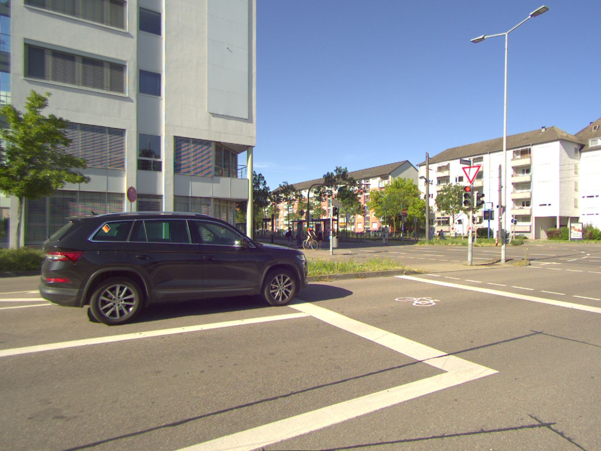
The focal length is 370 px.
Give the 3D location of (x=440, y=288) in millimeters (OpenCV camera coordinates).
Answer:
(3400, 1459, 8970)

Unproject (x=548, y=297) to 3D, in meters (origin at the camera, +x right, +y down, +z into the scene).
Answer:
(5.34, 1.48, 7.94)

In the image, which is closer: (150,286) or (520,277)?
(150,286)

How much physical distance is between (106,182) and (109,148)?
3.67 m

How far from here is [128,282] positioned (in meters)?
5.57

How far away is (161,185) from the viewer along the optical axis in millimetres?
22181

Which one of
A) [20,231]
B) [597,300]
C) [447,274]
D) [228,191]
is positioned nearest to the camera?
[597,300]

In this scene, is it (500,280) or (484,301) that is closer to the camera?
(484,301)

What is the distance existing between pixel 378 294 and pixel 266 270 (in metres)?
2.72

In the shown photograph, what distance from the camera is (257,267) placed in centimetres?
672

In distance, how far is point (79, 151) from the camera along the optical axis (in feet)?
65.5

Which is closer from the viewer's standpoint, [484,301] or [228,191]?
[484,301]

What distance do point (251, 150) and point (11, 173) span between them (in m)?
13.2

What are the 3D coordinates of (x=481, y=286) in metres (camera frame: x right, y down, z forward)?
(4.44, 1.45, 9.08)

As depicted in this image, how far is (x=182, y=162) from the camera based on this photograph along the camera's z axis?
2309 cm

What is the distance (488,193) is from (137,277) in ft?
232

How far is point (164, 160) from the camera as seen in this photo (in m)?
22.2

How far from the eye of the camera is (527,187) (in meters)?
62.0

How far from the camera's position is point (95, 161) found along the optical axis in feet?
68.3

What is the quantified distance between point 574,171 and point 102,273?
73.4 m

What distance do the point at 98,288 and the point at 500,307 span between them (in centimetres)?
686

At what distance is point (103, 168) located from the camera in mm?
20591

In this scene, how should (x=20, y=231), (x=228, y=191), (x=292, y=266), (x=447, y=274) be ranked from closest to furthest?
1. (x=292, y=266)
2. (x=447, y=274)
3. (x=20, y=231)
4. (x=228, y=191)
